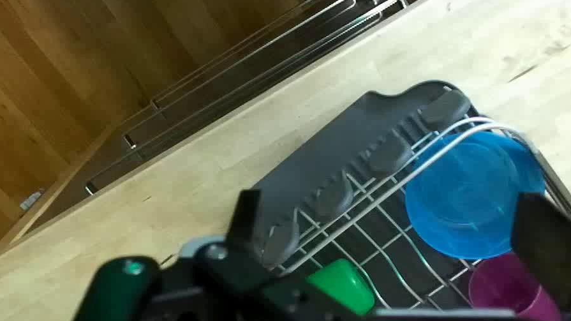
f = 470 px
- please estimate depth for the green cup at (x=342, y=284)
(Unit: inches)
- 18.1 inches
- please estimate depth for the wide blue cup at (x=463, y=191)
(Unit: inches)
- 18.4 inches
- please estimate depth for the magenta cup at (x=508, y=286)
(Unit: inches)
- 20.8 inches
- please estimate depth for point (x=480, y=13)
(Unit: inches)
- 17.9 inches
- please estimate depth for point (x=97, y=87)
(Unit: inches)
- 55.0 inches
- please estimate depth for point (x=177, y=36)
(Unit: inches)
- 52.9 inches
